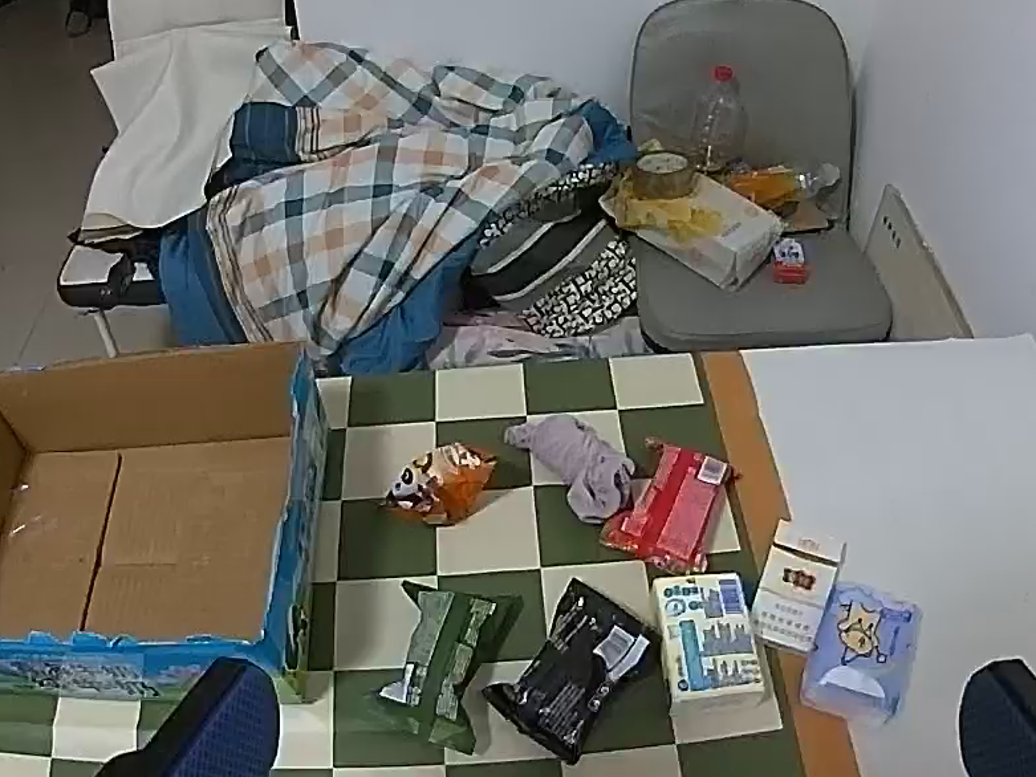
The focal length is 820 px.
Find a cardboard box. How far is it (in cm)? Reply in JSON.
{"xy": [112, 533], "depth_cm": 58.8}
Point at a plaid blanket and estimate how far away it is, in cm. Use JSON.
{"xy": [407, 155], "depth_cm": 116.1}
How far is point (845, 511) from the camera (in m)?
0.654
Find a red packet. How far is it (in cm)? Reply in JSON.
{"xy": [665, 527], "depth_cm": 60.6}
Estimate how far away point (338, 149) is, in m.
1.164
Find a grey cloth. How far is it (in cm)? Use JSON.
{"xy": [598, 472], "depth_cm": 61.5}
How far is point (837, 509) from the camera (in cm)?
65.6
